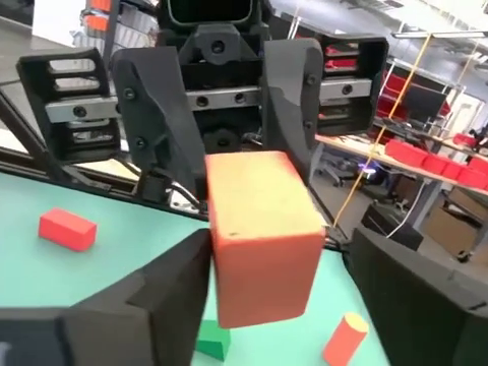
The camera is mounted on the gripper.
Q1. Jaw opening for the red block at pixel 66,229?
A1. 1.5 inches

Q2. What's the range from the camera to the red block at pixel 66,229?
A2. 15.4 inches

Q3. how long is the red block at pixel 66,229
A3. 2.6 inches

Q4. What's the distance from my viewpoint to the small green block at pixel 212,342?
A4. 12.6 inches

